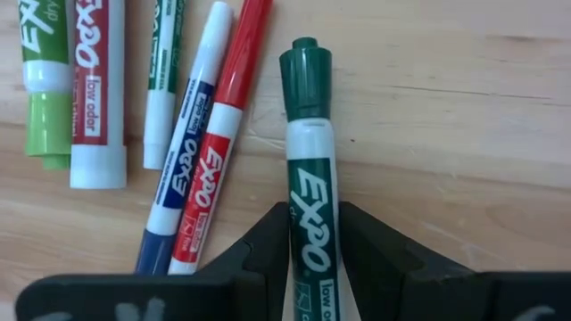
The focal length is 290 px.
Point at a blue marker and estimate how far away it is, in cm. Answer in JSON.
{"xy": [159, 235], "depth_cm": 10.7}
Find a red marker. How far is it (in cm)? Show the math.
Position in the image: (230, 97)
Opposite edges: (205, 132), (234, 140)
Size in pixels = √((234 − 205)² + (140 − 132)²) = 30 px
Real size ≈ 1.0 cm
Depth = focal length × real size ÷ size in pixels = 290 × 1.0 ÷ 30 = 9.7 cm
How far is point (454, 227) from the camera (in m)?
0.11
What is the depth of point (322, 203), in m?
0.10
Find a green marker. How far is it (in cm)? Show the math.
Position in the image: (306, 61)
Opposite edges: (289, 180), (336, 178)
Size in pixels = √((336 − 289)² + (180 − 178)²) = 47 px
Real size ≈ 1.6 cm
Depth = focal length × real size ÷ size in pixels = 290 × 1.6 ÷ 47 = 9.9 cm
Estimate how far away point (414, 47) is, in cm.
10.7
